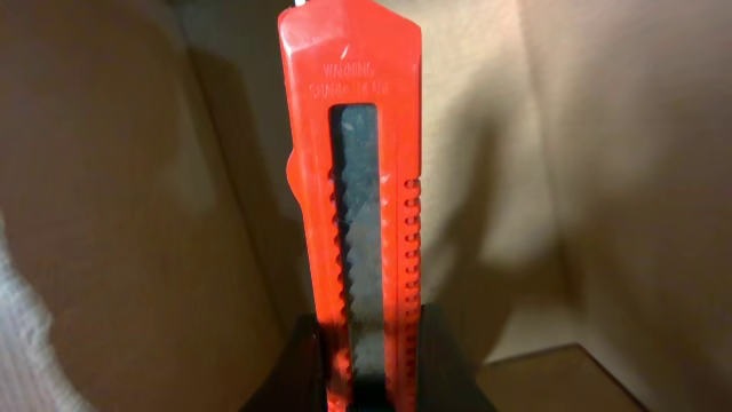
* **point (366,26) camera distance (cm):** 6.1
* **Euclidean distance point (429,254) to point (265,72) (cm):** 10.2
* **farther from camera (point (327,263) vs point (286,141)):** point (286,141)
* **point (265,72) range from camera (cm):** 14.9
